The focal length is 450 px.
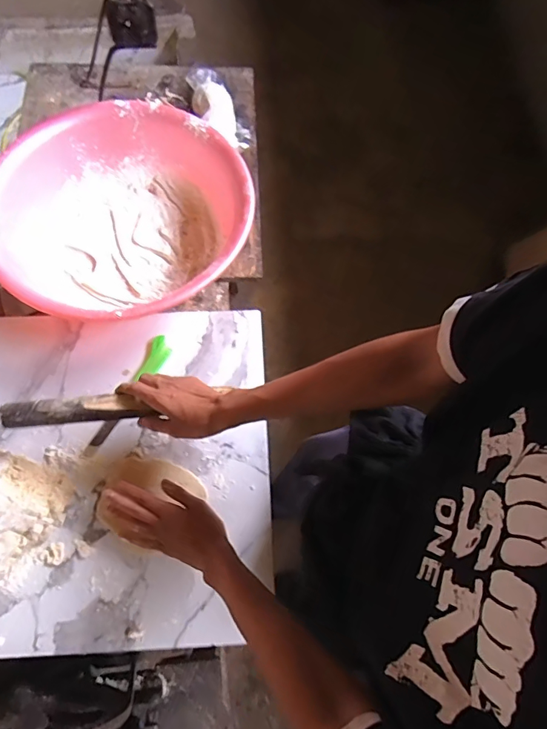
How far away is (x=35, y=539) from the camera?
22.82 inches

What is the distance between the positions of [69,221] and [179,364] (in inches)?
13.92

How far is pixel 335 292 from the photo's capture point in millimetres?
2077

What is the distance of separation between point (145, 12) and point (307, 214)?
1.337 metres

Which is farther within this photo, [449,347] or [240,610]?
[240,610]

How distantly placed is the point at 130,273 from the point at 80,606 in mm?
520

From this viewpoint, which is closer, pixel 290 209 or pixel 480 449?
pixel 480 449

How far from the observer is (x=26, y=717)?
1.677ft

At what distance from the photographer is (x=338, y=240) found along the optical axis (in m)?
2.028

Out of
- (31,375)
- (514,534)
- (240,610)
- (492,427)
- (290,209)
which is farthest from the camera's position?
(290,209)

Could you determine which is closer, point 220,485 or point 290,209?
point 220,485

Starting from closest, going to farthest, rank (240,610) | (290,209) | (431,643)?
1. (431,643)
2. (240,610)
3. (290,209)

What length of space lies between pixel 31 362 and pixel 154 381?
248mm

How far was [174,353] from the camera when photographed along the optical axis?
0.716 m

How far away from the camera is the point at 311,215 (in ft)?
6.447

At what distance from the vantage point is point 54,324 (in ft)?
2.362

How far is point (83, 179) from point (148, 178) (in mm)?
115

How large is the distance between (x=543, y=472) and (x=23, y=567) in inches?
24.88

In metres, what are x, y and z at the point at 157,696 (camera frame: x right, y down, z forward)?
(-0.195, 0.559, 0.719)

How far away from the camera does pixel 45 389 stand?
66.9 cm

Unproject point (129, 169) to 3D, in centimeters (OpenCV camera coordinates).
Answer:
(-27.0, -36.2, 83.6)

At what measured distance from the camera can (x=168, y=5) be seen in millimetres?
2137

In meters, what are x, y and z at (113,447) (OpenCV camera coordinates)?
(-0.240, 0.124, 0.652)
